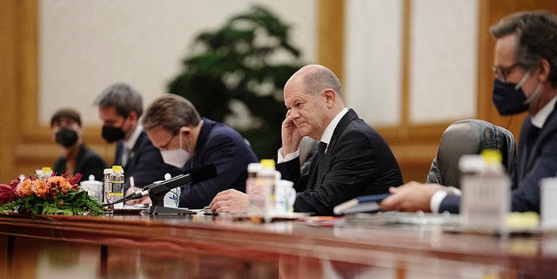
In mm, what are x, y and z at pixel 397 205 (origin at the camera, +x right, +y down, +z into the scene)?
(366, 202, 5281)

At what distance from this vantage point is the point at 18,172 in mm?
16141

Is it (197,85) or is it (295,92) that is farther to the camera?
(197,85)

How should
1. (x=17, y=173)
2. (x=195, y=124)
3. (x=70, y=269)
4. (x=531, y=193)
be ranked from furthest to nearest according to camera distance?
(x=17, y=173)
(x=195, y=124)
(x=70, y=269)
(x=531, y=193)

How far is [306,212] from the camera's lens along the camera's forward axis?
22.5 ft

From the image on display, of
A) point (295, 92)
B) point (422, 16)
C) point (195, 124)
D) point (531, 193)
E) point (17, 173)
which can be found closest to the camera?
point (531, 193)

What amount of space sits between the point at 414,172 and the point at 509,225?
31.7 ft

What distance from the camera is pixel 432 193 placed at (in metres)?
5.31

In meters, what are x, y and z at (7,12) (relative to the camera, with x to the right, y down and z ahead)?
(-2.56, -1.19, 16.19)

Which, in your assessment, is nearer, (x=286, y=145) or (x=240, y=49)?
(x=286, y=145)

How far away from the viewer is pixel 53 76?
16.5 metres

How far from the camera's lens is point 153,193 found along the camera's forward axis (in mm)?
7488

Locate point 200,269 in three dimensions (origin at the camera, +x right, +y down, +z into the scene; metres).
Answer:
(-0.23, 0.38, 4.98)

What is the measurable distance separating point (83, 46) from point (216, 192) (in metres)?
7.25

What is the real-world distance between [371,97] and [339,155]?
8.33 m

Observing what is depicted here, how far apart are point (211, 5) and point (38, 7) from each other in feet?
5.79

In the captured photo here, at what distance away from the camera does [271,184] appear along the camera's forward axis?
566 centimetres

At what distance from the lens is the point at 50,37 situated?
1652 centimetres

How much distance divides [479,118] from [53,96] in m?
6.22

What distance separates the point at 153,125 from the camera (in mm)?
9937

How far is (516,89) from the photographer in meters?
5.40

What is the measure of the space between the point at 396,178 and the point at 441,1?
19.7ft

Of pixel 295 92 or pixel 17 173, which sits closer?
pixel 295 92
